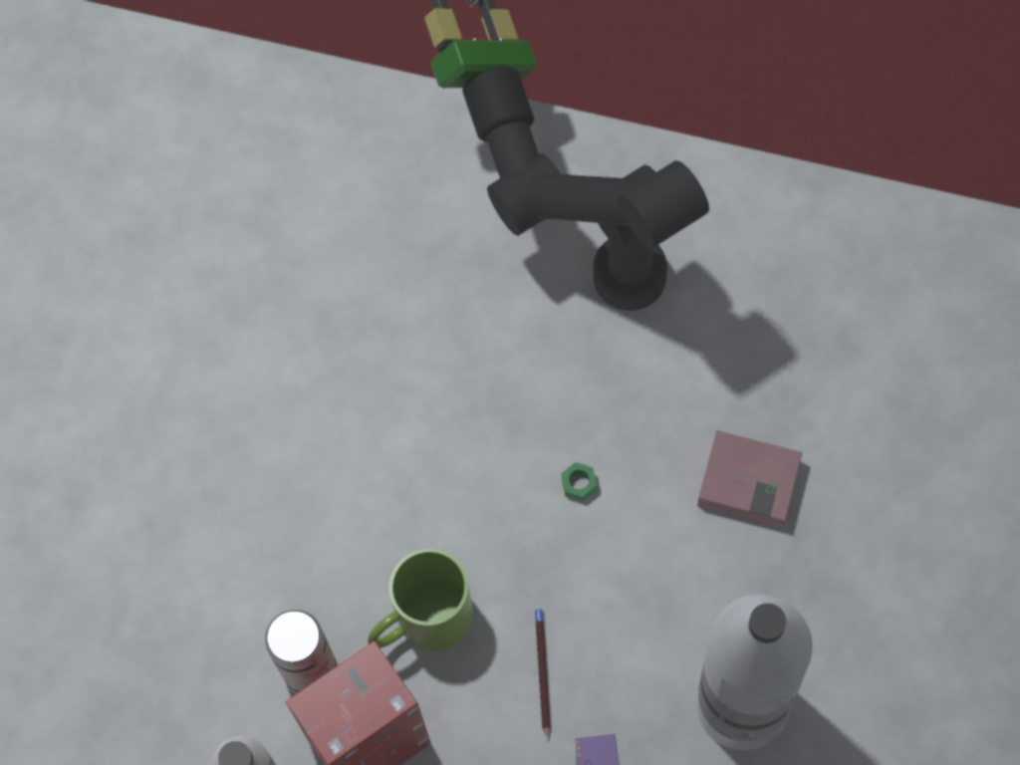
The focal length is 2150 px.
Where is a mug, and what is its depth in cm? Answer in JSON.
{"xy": [427, 602], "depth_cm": 209.4}
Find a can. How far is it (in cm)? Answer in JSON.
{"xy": [299, 648], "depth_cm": 194.8}
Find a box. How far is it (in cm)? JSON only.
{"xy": [361, 713], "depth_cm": 188.2}
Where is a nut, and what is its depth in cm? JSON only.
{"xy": [573, 472], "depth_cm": 212.8}
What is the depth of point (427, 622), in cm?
199.2
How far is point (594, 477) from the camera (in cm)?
212.1
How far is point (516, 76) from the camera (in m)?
2.12
